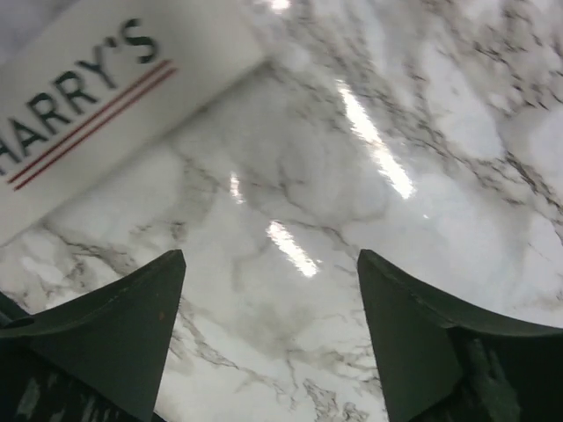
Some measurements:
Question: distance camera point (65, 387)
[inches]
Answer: 2.7 inches.

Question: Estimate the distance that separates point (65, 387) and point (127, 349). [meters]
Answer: Close to 0.027 meters.

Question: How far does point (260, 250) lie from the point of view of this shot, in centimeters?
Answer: It's roughly 21.2 centimeters from the lens.

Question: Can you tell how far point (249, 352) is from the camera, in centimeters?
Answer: I'd say 24.4 centimeters.

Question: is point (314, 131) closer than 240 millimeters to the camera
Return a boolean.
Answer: true

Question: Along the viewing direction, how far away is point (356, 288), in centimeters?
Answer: 22.5 centimeters or so.

